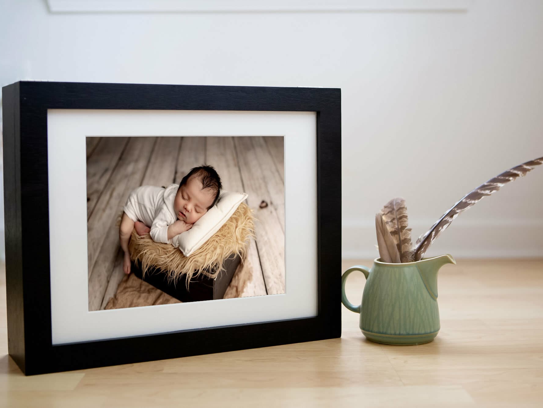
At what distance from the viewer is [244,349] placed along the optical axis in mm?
704

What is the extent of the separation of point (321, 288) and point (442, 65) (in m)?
0.96

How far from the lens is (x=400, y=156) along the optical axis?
1.46 meters

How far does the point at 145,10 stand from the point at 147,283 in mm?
960

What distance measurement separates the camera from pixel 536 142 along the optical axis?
1465 millimetres

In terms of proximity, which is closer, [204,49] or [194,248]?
[194,248]

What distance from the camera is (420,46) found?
4.71 feet

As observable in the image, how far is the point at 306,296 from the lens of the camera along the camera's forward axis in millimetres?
739

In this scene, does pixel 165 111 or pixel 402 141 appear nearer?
pixel 165 111

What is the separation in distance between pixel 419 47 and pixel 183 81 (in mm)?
663

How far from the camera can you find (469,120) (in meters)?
1.45

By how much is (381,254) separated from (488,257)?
85 cm

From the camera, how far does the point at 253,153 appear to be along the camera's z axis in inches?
28.5

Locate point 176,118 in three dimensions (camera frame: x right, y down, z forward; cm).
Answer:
(-12, -11, 67)

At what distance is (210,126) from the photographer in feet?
2.25

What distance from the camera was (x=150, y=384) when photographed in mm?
595

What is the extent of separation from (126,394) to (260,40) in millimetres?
1088

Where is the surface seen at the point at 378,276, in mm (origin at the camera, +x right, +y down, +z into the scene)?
(151, 103, 727)

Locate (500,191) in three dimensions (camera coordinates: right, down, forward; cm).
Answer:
(65, -4, 146)

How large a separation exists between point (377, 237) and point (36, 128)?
0.48 metres

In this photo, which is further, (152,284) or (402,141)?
(402,141)
